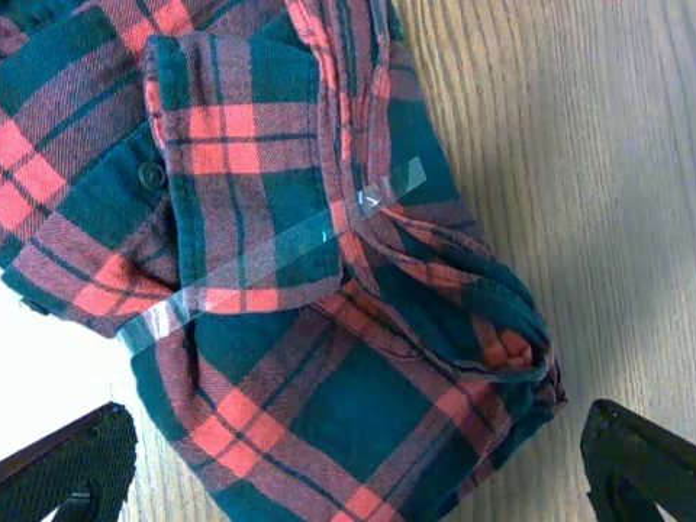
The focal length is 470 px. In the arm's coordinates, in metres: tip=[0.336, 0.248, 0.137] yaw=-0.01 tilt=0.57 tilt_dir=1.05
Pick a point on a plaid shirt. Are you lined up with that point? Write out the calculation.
Plaid shirt: at (303, 292)
Going straight down, the gripper lands at: (273, 354)
Error right in the image ≈ 0.013 m
Error up in the image ≈ 0.024 m
Image right, in the arm's axes = (cos(yaw), sin(yaw)) = (cos(-0.01), sin(-0.01)) = (1.000, -0.010)
Image up, in the arm's axes = (-sin(yaw), cos(yaw)) = (0.010, 1.000)
Move = error right × image right + error up × image up = 0.013 × (1.000, -0.010) + 0.024 × (0.010, 1.000) = (0.013, 0.024) m
Target = tip + move = (0.336, 0.248) + (0.013, 0.024) = (0.349, 0.272) m
Length of the move = √(0.013² + 0.024²) = 0.027 m
Lined up (within 0.02 m)? 0.027 ≥ 0.02, so no
